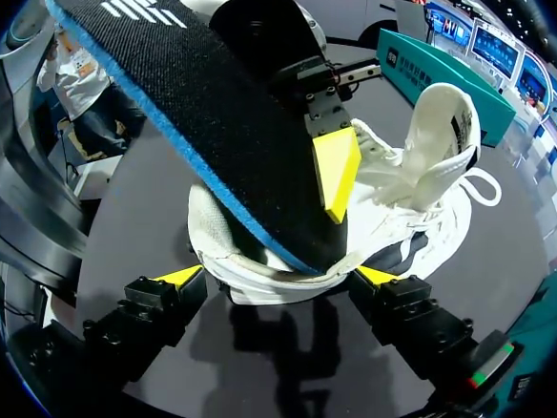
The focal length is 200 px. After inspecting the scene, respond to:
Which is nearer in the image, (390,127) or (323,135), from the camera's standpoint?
(323,135)

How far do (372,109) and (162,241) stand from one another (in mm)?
415

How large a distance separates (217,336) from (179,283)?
0.114 meters

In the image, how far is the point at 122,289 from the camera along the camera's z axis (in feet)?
0.568

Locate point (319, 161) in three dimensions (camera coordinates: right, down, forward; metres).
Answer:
(0.018, -0.021, 0.087)

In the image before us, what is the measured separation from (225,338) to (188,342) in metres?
0.039

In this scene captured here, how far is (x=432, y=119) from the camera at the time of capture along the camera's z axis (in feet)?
0.295

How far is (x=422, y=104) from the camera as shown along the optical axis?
0.090 meters

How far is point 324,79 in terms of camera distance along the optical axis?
0.342ft

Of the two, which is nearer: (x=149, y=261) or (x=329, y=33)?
(x=149, y=261)

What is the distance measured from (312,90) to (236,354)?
0.220 meters

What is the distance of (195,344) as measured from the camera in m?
0.151

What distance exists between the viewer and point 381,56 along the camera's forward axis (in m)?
0.413

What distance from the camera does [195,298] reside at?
94mm

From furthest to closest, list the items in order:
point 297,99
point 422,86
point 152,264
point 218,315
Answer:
point 422,86 → point 152,264 → point 218,315 → point 297,99

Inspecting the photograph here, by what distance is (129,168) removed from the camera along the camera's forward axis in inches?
10.69

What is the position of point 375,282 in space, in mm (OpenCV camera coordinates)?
(47, 36, 87)

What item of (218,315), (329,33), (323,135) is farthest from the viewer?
(329,33)

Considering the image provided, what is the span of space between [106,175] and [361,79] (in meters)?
0.854

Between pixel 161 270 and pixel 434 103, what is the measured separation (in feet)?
0.913

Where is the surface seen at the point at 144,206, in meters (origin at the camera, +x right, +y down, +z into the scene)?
(-0.181, -0.001, 0.232)

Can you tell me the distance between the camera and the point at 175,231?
21.3 centimetres

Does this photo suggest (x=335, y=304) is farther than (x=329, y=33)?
No
